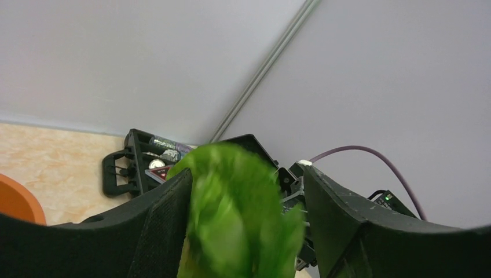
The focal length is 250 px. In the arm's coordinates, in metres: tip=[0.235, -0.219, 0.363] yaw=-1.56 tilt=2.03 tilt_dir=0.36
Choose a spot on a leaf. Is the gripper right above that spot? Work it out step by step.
Leaf: pixel (231, 214)
Spot straight below the gripper: below the image
Error right in the image ≈ 0.000 m
Error up in the image ≈ -0.025 m (measured in the arm's xy plane; from this camera angle, the point appears above the landing spot)
Image right, in the arm's axes = (cos(yaw), sin(yaw)) = (cos(-1.56), sin(-1.56)) = (0.011, -1.000)
Image up, in the arm's axes = (-sin(yaw), cos(yaw)) = (1.000, 0.011)
Move = error right · image right + error up · image up = 0.000 · (0.011, -1.000) + (-0.025) · (1.000, 0.011) = (-0.025, 0.000) m
Target = tip + move = (0.235, -0.219) + (-0.025, 0.000) = (0.210, -0.219) m
Distance to move = √((-0.025)² + 0.000²) = 0.025 m
Lined up (within 0.02 m)? 0.025 ≥ 0.02, so no
